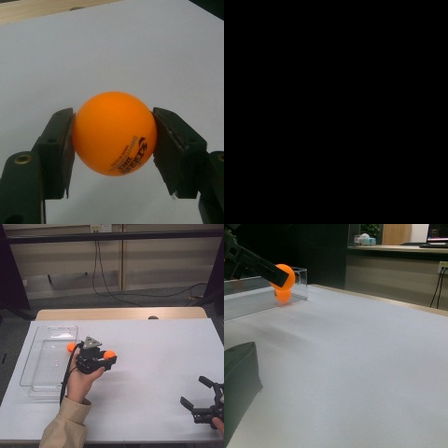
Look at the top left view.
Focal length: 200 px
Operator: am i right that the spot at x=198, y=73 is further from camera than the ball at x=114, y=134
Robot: Yes.
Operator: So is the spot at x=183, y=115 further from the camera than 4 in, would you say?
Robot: Yes.
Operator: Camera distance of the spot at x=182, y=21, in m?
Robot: That's 0.408 m.
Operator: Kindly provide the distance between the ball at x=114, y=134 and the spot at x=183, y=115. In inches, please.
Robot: Around 7.9 in, point to point.
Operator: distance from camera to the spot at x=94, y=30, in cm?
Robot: About 32.3 cm.
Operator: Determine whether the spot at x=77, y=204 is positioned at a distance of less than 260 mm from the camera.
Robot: Yes.
